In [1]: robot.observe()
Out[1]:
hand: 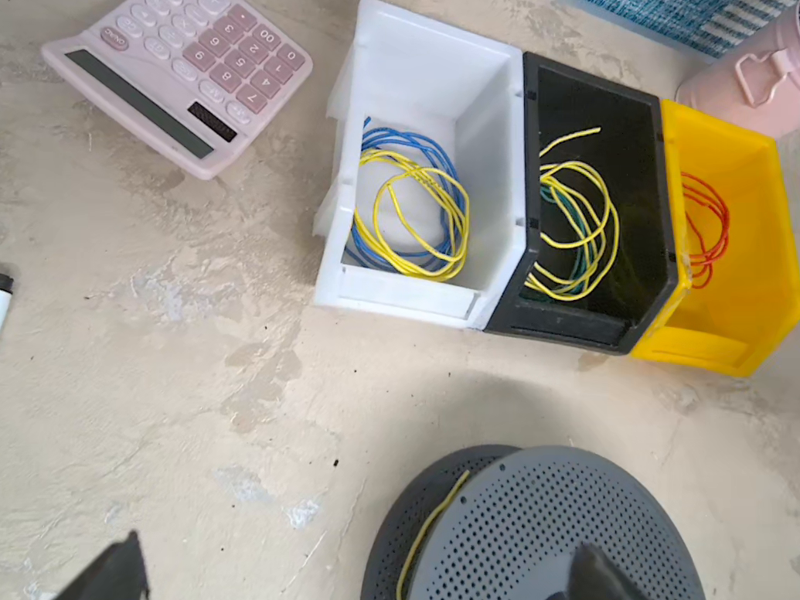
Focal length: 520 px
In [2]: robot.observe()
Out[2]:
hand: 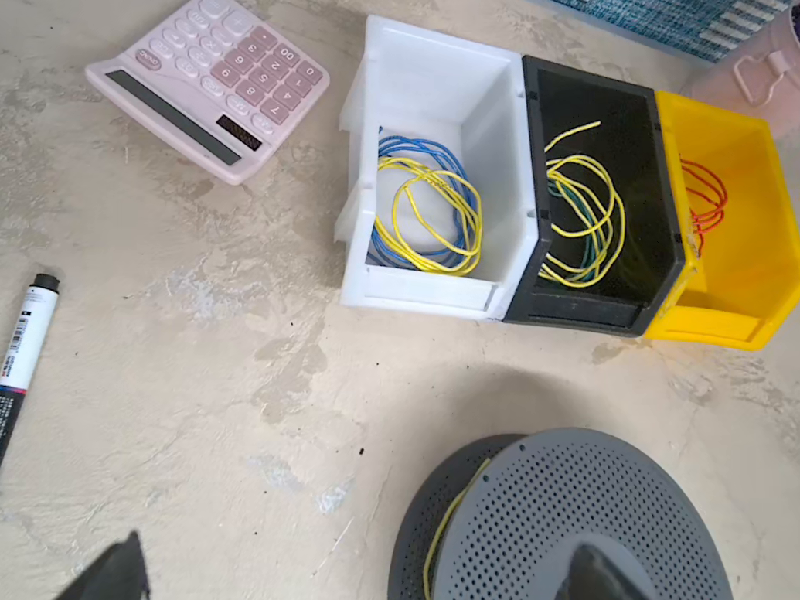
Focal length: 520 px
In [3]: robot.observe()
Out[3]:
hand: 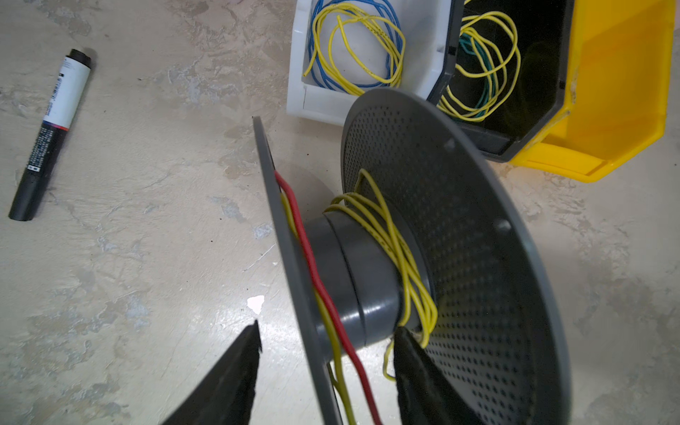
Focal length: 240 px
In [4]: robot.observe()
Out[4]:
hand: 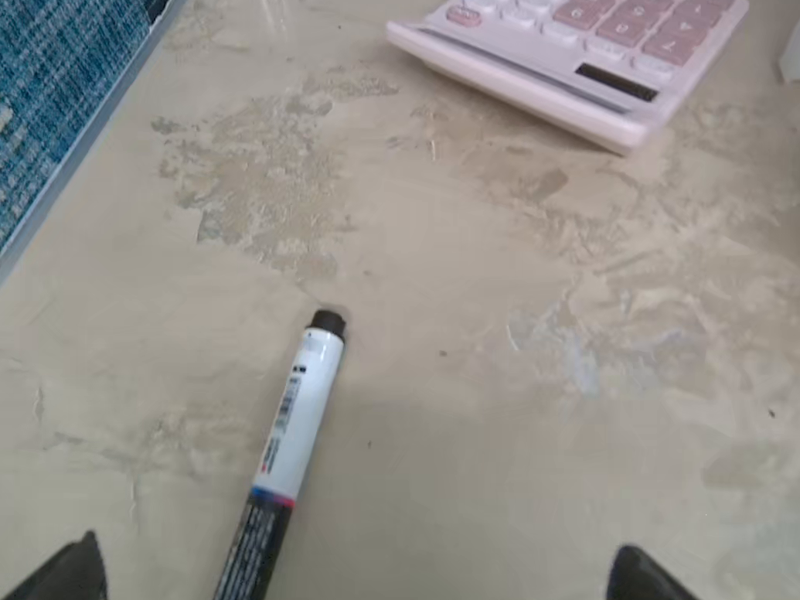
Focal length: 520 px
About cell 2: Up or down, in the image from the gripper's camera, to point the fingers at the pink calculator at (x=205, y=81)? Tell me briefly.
Up from the camera's view.
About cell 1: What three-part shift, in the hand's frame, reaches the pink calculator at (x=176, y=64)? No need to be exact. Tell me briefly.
Head 4 inches to the left, 2 inches up and 12 inches forward.
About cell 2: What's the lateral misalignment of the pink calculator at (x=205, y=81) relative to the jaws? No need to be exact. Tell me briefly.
Close to 4 inches to the left.
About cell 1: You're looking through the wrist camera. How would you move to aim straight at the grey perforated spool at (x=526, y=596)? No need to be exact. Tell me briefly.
You'd go 4 inches to the right and 7 inches down.
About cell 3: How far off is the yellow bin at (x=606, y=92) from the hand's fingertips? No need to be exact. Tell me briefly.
It measures 16 inches.
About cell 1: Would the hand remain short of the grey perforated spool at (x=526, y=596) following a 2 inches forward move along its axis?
Yep
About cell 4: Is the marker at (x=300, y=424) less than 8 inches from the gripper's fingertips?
Yep
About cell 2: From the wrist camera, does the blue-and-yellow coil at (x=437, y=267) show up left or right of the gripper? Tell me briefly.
Hmm, right.
